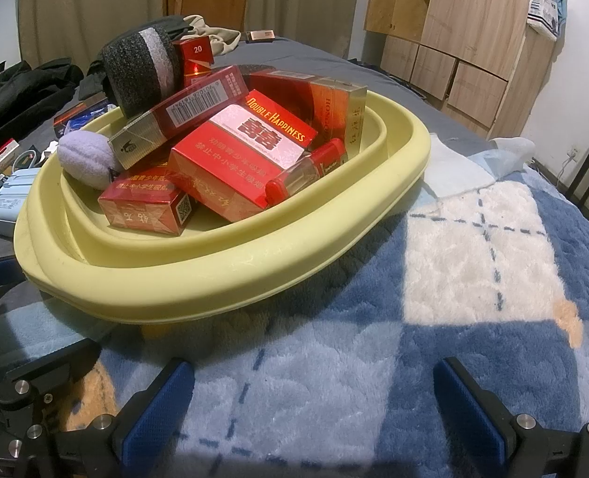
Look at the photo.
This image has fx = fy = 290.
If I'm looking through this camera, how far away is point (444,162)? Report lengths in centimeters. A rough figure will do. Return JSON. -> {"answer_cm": 22}
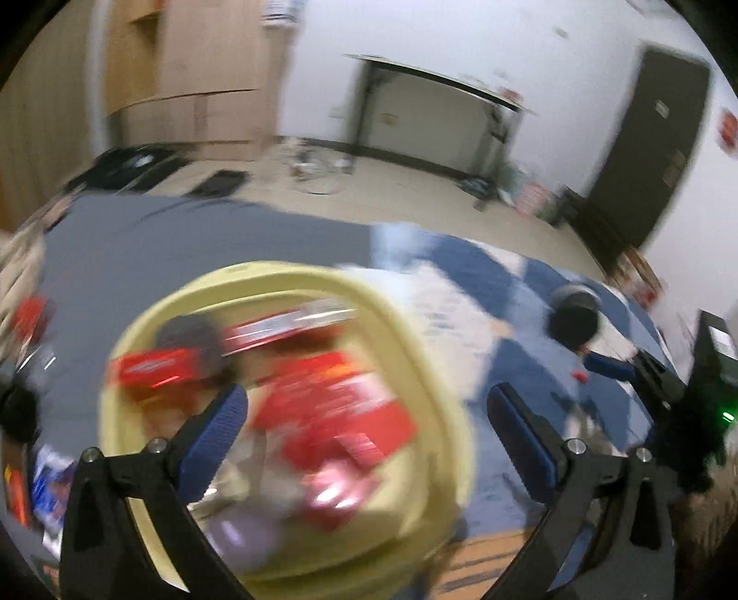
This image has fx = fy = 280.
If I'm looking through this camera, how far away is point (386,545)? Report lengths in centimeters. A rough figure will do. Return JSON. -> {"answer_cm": 14}
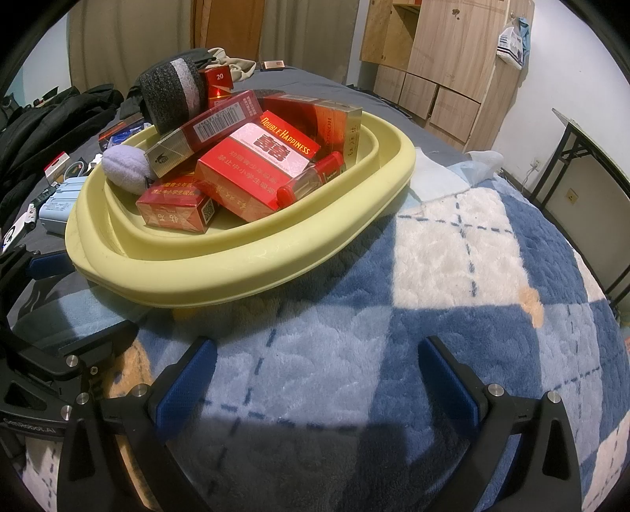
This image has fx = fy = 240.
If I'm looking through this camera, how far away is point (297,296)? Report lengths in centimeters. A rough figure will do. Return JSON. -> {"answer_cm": 14}
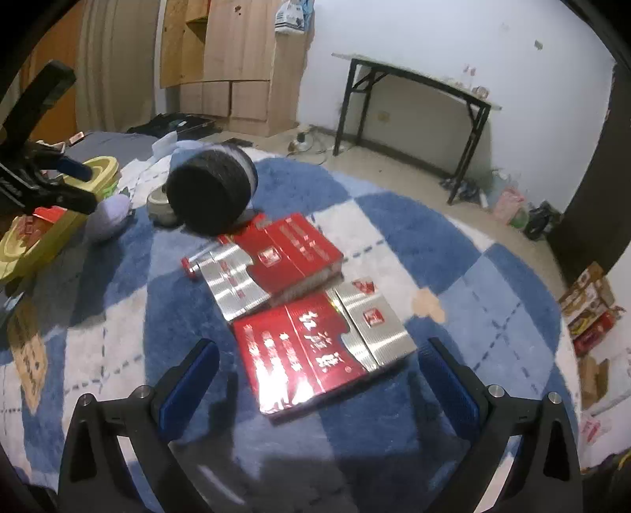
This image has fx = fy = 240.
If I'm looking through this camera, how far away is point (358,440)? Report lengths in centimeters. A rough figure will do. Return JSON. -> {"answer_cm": 14}
